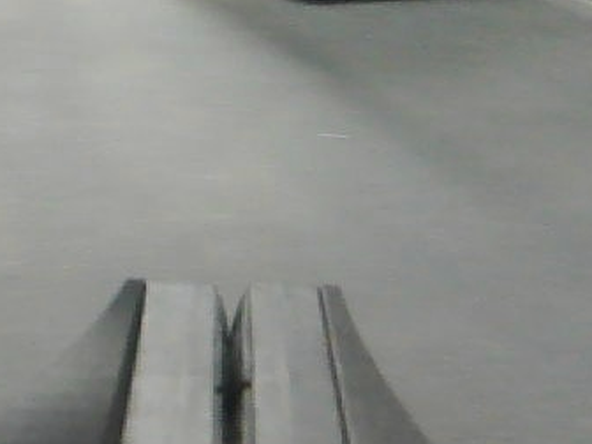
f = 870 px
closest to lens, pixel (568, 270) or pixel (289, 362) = pixel (289, 362)
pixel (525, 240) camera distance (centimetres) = 45.5
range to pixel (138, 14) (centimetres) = 69.0
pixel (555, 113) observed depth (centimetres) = 62.9
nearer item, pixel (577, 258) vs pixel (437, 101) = pixel (577, 258)
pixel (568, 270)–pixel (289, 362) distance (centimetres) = 36.6
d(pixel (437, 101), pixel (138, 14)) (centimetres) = 25.2
